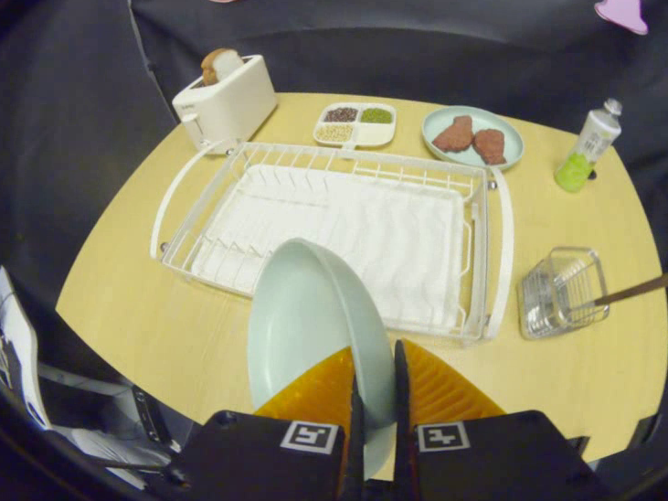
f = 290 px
[INFO] farther from lens, the point at 445,316 or the dish rack located at 339,221: The dish rack located at 339,221
[INFO] the point at 489,68 distance from lens: 510 mm
[INFO] distance camera to the point at 194,292: 407 mm
[INFO] depth reading for the point at 482,370: 288 mm
[INFO] sensor-to-point at 609,131 distance: 258 mm
